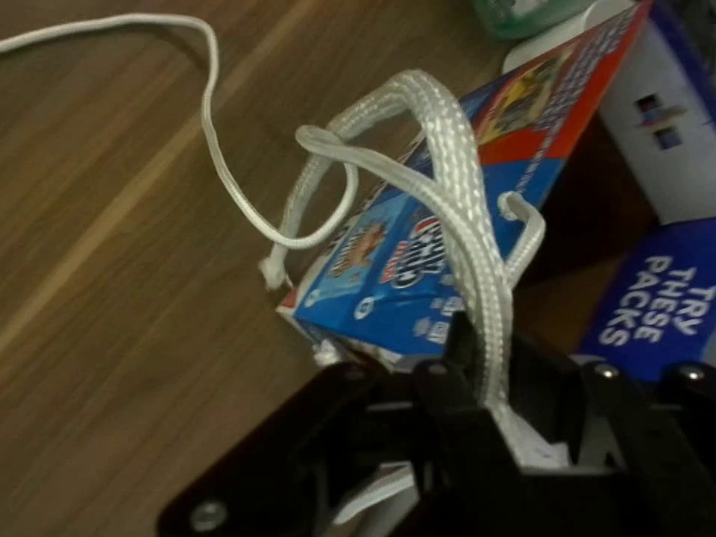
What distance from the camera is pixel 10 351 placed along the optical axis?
377 mm

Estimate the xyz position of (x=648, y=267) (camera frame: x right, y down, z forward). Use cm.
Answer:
(21.9, -0.1, 40.2)

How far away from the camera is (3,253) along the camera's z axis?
0.374 metres

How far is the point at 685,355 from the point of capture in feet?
1.092

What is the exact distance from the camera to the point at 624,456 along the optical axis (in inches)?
3.49

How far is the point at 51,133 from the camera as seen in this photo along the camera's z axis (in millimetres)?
381

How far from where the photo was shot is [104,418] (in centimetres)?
40.2

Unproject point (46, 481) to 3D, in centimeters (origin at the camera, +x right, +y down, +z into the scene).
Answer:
(-21.4, 14.7, 38.8)

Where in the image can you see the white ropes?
[461,171]

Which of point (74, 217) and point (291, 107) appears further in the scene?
point (291, 107)

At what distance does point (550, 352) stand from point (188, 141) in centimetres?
35.1

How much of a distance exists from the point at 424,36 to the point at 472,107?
12.8 centimetres

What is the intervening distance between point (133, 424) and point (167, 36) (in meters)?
0.285

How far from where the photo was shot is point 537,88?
0.334 meters

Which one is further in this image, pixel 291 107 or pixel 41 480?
pixel 291 107

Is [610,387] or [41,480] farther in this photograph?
[41,480]

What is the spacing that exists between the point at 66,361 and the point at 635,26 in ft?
1.362

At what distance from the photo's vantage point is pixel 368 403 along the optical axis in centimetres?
11.4
